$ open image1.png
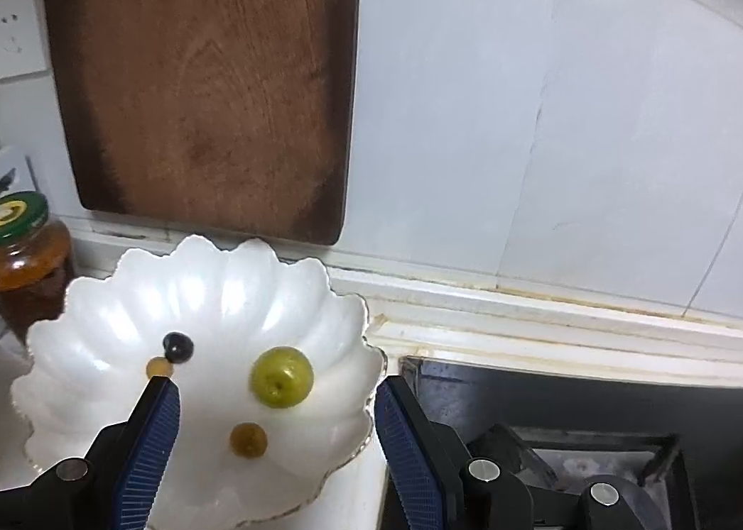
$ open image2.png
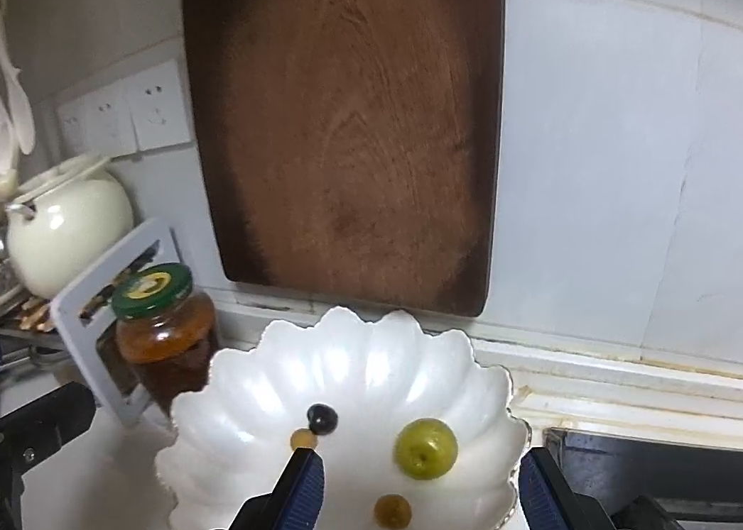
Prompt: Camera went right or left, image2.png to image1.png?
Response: right

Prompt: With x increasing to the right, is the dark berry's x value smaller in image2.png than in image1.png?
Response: no

